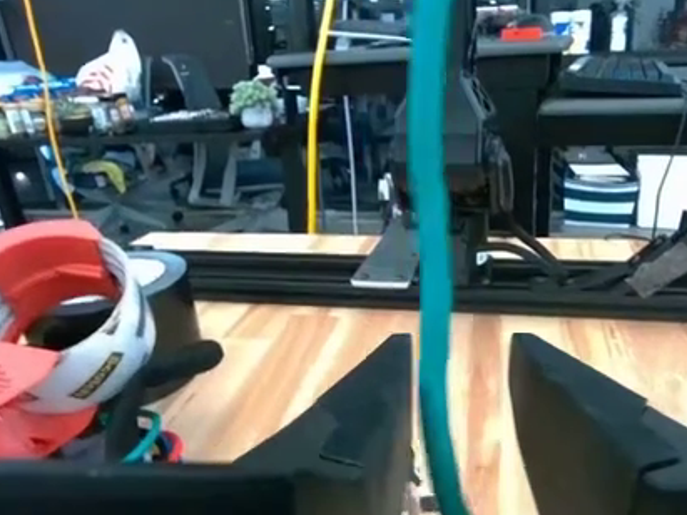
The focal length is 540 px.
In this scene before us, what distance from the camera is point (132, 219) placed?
11.305 feet

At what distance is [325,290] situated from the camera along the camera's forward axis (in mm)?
481

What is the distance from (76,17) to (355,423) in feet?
12.777

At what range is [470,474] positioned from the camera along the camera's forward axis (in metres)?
0.279

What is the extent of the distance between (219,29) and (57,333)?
3310 mm

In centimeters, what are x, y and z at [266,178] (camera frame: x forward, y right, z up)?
(290.4, -39.4, 41.6)

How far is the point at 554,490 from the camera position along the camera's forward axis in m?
0.076

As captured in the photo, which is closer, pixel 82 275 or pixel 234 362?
pixel 82 275

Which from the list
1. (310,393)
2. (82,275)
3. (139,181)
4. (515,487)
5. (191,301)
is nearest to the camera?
(515,487)

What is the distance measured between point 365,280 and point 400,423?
39.5 centimetres

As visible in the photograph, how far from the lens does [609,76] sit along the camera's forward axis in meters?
0.761

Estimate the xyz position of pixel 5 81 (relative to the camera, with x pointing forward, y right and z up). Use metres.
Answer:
(2.271, -1.324, 0.696)

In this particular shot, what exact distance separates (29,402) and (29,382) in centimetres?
3.0

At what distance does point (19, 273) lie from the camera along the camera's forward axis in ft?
1.002

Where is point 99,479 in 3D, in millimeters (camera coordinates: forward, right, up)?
(36, -16, -14)

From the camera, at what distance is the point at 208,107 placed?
2.705m

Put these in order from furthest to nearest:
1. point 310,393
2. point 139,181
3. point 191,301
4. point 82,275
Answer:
point 139,181, point 191,301, point 310,393, point 82,275

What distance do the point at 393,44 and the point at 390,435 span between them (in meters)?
0.880

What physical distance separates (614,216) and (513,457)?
291.7 cm

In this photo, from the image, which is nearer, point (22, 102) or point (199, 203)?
point (22, 102)

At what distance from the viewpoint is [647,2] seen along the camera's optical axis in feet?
9.660

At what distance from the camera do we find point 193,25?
10.787ft

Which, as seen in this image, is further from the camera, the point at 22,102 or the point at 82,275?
the point at 22,102
